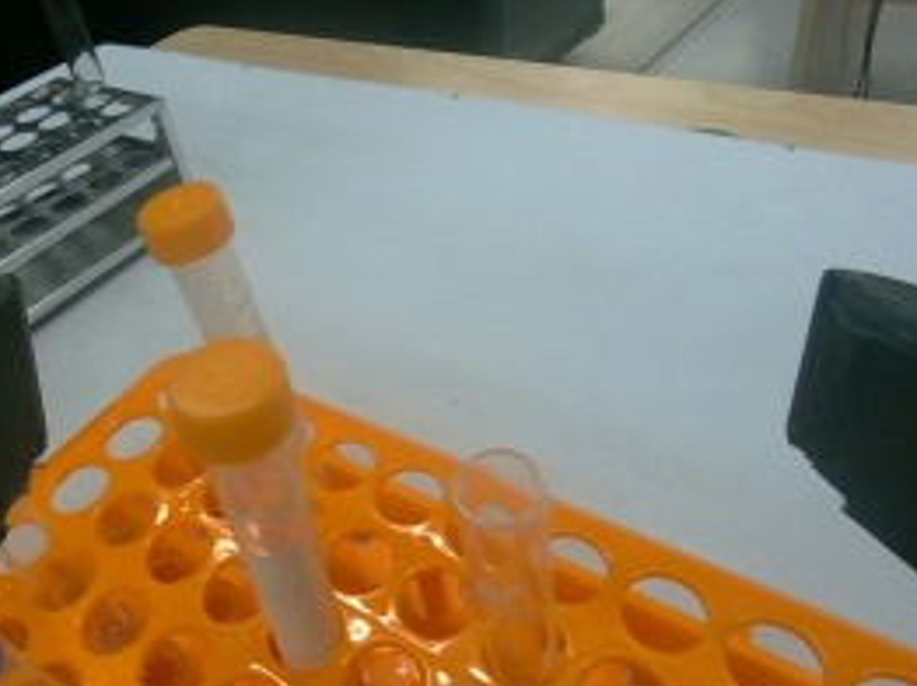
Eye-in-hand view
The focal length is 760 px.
### Which is farther from the spot the photo was taken from, the orange cap @ (x=187, y=225) or the orange-capped tube @ (x=232, y=407)?
orange cap

### Quick one: is the orange cap @ (x=187, y=225) under 0.037 m wide? (Y/N)
Y

